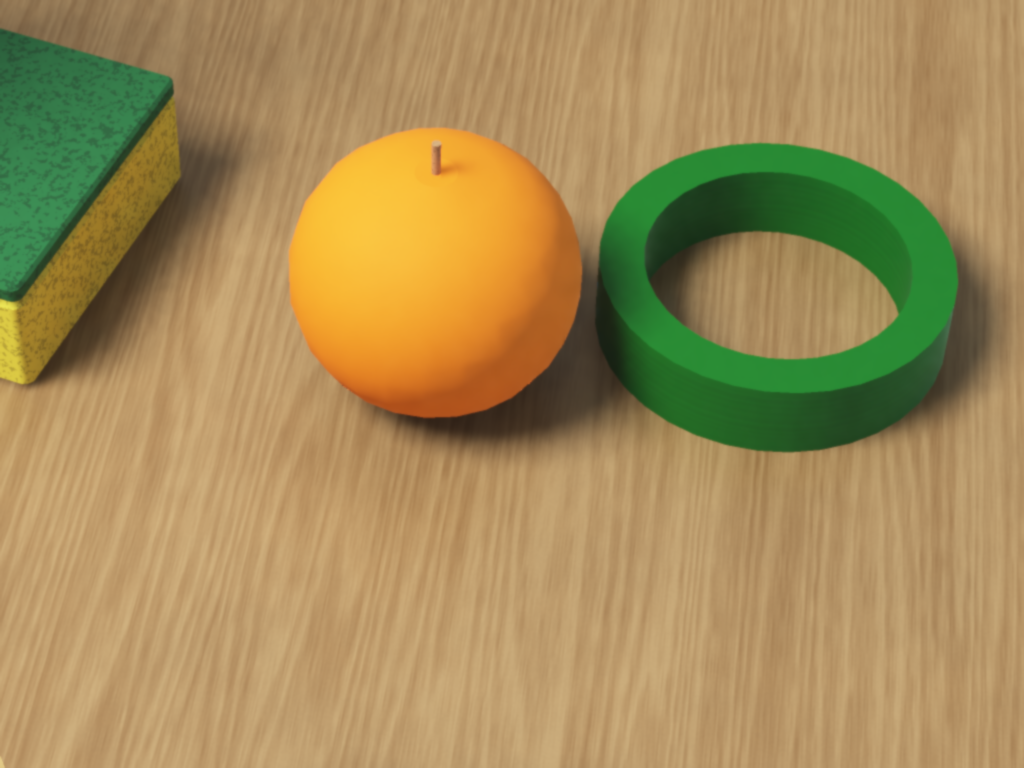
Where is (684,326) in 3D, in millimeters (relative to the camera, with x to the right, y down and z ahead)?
(48, -16, 754)

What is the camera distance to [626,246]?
0.775 m

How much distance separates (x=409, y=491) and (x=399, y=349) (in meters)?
0.047

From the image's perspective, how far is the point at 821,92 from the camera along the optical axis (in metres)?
0.861

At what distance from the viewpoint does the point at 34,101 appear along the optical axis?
2.586 feet

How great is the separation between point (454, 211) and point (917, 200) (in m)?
0.154

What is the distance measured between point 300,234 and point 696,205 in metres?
0.130

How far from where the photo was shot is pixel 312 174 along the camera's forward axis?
828 millimetres

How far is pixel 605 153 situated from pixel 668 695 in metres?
0.207

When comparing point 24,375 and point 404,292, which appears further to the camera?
point 24,375

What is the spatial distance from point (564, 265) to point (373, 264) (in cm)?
5.3

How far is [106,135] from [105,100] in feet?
0.050

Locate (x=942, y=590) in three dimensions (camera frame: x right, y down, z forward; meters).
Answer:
(0.114, 0.055, 0.723)

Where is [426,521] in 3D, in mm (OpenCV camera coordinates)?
(-23, 37, 735)

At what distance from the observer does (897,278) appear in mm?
791

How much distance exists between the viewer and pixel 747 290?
799 mm

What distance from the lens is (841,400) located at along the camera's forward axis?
2.439 ft

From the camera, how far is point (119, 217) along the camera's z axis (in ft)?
2.584

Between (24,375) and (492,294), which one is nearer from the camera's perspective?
(492,294)

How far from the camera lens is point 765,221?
2.668 ft
